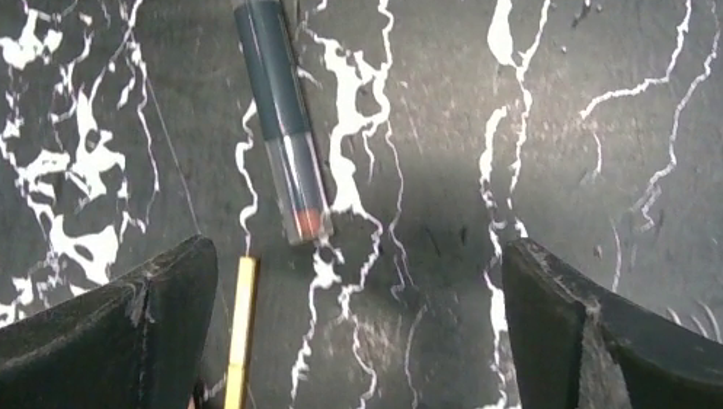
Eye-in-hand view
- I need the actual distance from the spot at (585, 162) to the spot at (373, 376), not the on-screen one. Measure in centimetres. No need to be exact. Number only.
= 11
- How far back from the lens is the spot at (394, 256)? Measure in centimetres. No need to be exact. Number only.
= 23
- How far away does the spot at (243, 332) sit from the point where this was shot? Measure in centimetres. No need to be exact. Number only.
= 24
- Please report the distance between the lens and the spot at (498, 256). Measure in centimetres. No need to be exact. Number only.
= 23
